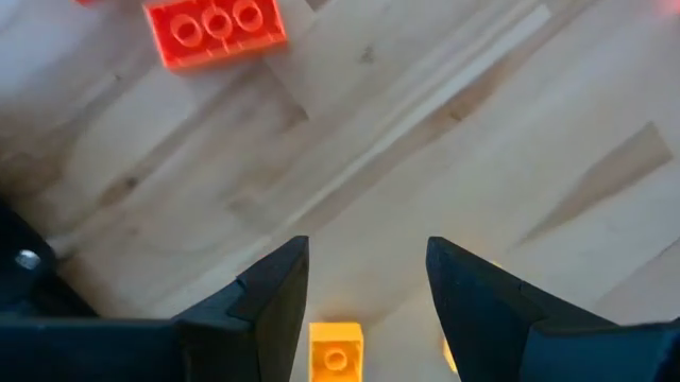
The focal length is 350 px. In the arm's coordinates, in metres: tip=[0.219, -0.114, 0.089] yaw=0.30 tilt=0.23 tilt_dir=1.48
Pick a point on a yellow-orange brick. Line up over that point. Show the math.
Yellow-orange brick: at (335, 350)
Where the gripper would land: (343, 201)
Offset right in the image ≈ -0.007 m
Offset up in the image ≈ -0.089 m
Image right, in the arm's axes = (cos(yaw), sin(yaw)) = (cos(0.30), sin(0.30)) = (0.955, 0.296)
Image up, in the arm's axes = (-sin(yaw), cos(yaw)) = (-0.296, 0.955)
Move = offset right × image right + offset up × image up = -0.007 × (0.955, 0.296) + (-0.089) × (-0.296, 0.955) = (0.020, -0.087) m
New position = tip + move = (0.219, -0.114) + (0.020, -0.087) = (0.239, -0.201) m
Length of the move = √(0.020² + (-0.087)²) = 0.089 m
Lined up before moving (within 0.02 m)? 0.089 ≥ 0.02, so no
